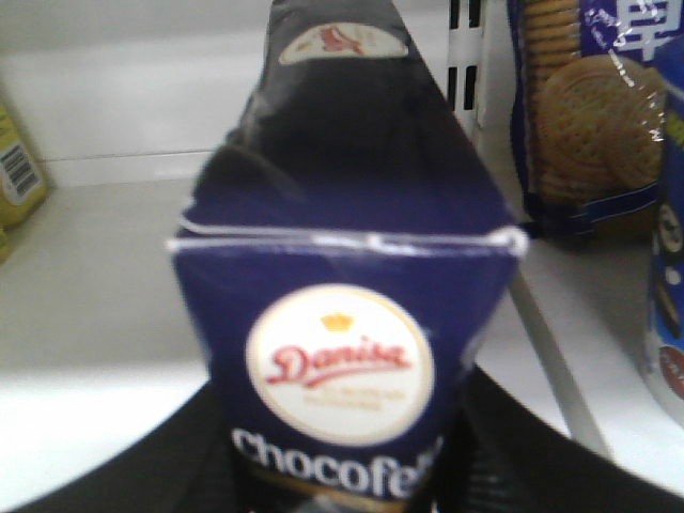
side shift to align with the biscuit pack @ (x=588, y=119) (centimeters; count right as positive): 10.5
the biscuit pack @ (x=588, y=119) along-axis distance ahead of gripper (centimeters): 12.6
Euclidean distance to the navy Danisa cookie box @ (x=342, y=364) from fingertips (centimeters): 6.0
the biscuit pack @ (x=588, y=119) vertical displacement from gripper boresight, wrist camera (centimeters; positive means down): -3.9
